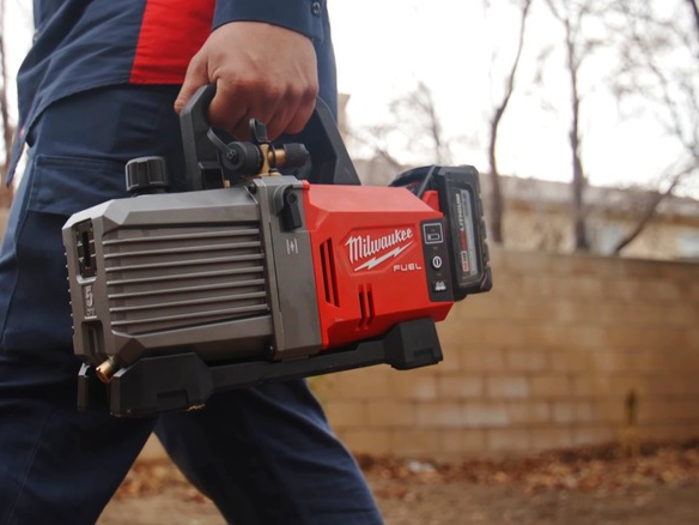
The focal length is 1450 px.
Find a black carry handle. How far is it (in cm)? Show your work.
Position in the image: (311, 137)
Opposite edges: (181, 137), (347, 154)
Span in pixels = sqrt((347 - 181)**2 + (154 - 137)**2) = 167 px
Physical span ~ 14.7 cm
Depth = focal length * physical span / span in pixels = 1450 * 14.7 / 167 = 127.6 cm
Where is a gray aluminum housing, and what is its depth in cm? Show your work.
Position in the image: (193, 277)
Opposite edges: (68, 279), (312, 272)
Span in pixels = sqrt((312 - 68)**2 + (279 - 272)**2) = 244 px
Physical span ~ 18.8 cm
Depth = focal length * physical span / span in pixels = 1450 * 18.8 / 244 = 111.7 cm
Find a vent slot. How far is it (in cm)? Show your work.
Position in the image: (183, 277)
Opposite edges: (108, 283), (265, 270)
Span in pixels = sqrt((265 - 108)**2 + (283 - 270)**2) = 158 px
Physical span ~ 12.0 cm
Depth = focal length * physical span / span in pixels = 1450 * 12.0 / 158 = 110.1 cm
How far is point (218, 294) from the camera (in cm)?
111.9
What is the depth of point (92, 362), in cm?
112.6
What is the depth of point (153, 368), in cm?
110.4
